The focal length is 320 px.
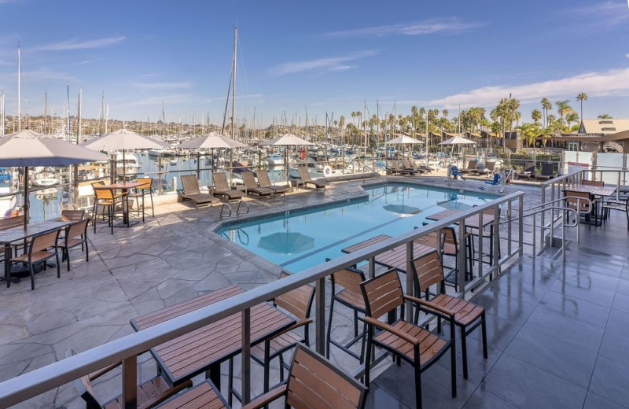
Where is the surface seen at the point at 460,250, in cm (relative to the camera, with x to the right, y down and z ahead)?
(160, 51, 357)

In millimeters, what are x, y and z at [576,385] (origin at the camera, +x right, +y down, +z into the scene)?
(2031, 1404, 2516)

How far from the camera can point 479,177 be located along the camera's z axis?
1853cm

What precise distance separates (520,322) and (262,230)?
7.08 metres

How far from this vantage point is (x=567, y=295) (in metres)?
4.02

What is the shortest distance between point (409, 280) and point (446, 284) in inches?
74.2

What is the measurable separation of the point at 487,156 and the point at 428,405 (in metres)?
22.0

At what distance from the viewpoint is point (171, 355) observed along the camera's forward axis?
1926 millimetres

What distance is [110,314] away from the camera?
414cm

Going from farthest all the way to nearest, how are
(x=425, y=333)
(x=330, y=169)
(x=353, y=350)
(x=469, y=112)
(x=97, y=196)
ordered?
(x=469, y=112) → (x=330, y=169) → (x=97, y=196) → (x=353, y=350) → (x=425, y=333)

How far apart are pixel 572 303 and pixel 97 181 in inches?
484

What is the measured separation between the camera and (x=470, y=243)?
5152mm

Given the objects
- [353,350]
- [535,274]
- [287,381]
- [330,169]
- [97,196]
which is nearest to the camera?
[287,381]

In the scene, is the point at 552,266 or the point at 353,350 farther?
the point at 552,266

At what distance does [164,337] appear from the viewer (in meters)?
1.22

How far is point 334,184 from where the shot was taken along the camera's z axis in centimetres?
1669

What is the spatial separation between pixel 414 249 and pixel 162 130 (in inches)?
1651

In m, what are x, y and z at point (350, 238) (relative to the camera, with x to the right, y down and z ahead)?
(0.98, 0.93, 8.87)

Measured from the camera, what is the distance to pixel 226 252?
6562 millimetres

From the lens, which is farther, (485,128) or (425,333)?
(485,128)

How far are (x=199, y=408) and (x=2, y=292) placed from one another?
17.0ft

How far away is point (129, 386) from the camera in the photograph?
125 cm

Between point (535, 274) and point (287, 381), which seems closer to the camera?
point (287, 381)
